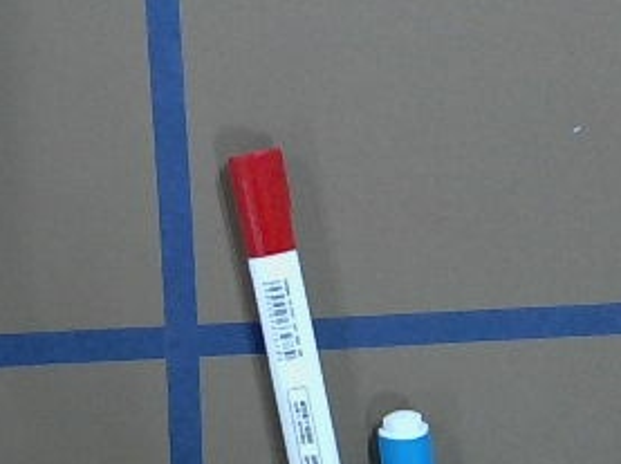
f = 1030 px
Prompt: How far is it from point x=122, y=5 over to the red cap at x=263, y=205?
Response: roughly 0.073 m

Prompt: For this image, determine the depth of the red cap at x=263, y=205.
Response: roughly 0.302 m

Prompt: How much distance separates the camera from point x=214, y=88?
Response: roughly 0.310 m

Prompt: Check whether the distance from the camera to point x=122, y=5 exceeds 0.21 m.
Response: yes

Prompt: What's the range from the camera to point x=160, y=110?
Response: roughly 0.308 m

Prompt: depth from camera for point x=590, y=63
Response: roughly 0.328 m

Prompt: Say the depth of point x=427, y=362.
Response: roughly 0.325 m

